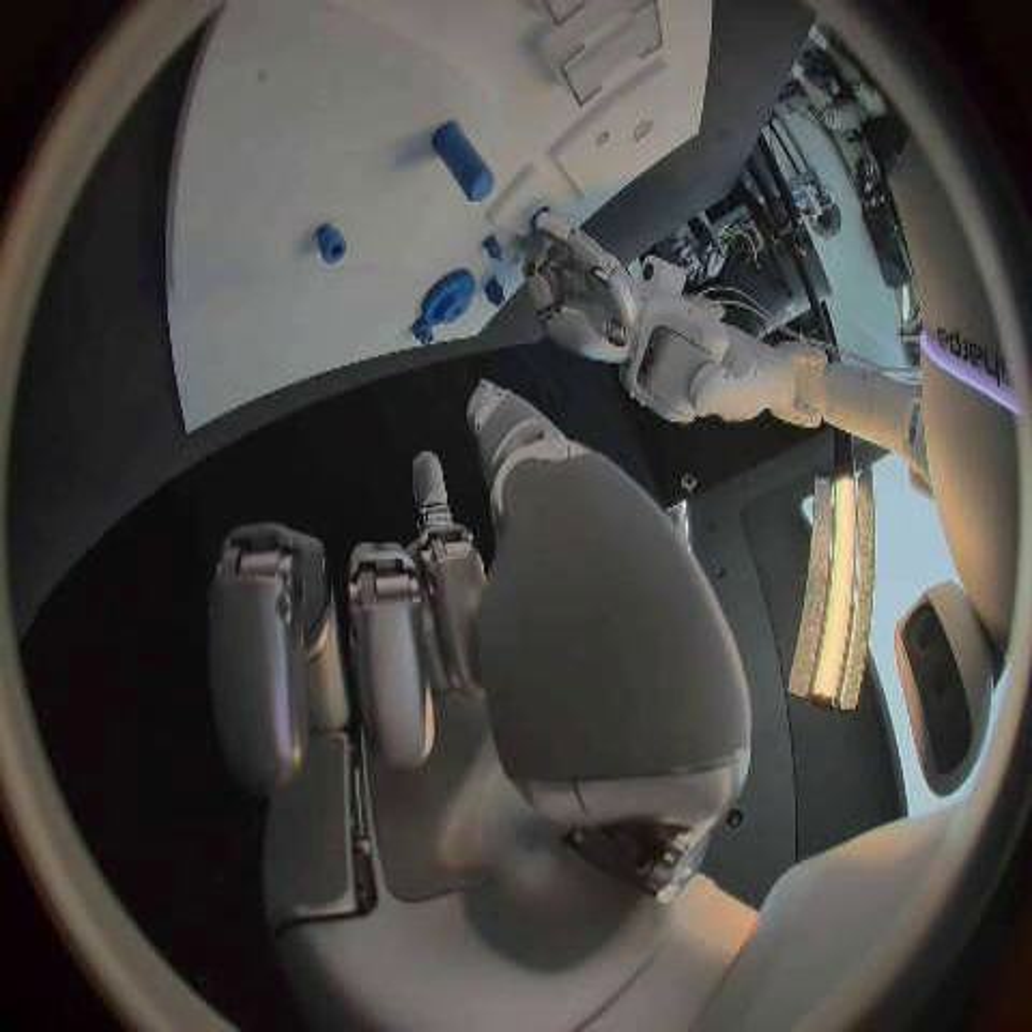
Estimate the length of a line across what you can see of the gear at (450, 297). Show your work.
True span ≈ 8.0 cm
Opposite edges: (412, 335), (472, 276)
Span in pixels = √((472 − 412)² + (335 − 276)²) = 84 px
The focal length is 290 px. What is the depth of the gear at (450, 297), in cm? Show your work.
Depth = focal length × true span ÷ span in pixels = 290 × 8.0 ÷ 84 = 27.6 cm
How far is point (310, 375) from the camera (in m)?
0.214
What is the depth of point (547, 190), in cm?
19.0
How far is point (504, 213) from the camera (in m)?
0.191
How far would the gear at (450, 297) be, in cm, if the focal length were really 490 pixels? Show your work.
Depth = focal length × true span ÷ span in pixels = 490 × 8.0 ÷ 84 = 46.7 cm
